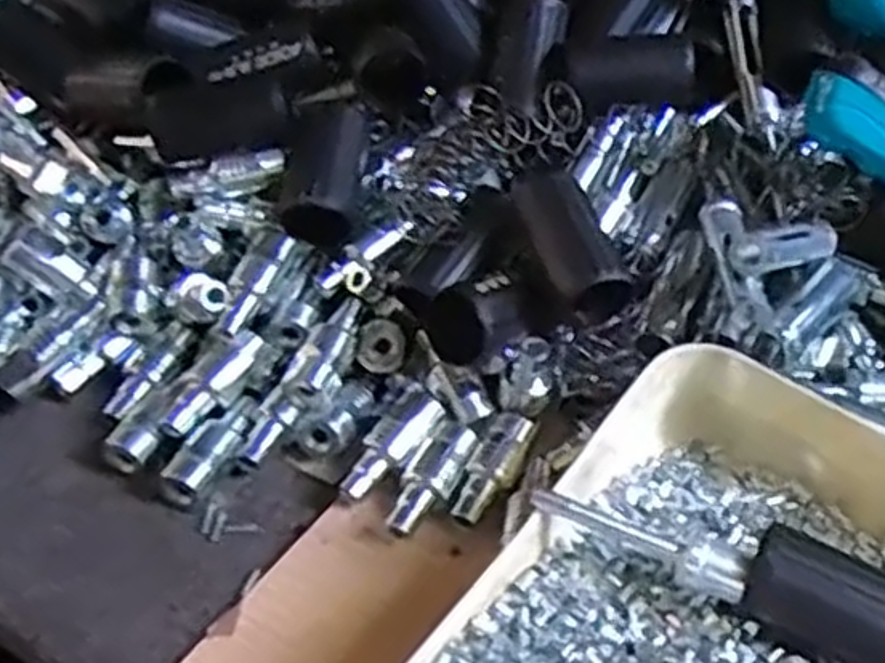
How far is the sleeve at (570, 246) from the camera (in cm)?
43.2
